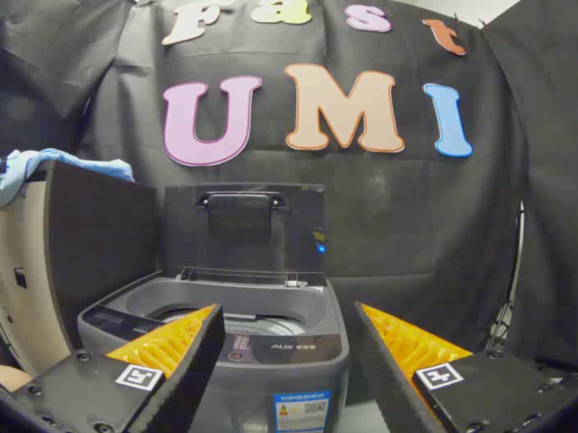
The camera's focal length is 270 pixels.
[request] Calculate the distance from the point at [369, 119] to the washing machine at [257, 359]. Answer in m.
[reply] The distance is about 0.687 metres.
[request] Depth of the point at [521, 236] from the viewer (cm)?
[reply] 68.5 centimetres from the camera.
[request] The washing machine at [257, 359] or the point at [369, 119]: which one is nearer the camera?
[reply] Going with the washing machine at [257, 359].
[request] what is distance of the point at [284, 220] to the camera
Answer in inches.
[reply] I'd estimate 20.9 inches.
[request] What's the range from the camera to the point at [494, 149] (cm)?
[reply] The point at [494, 149] sits about 67.9 centimetres away.
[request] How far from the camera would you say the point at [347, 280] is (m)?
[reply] The depth is 0.675 metres.
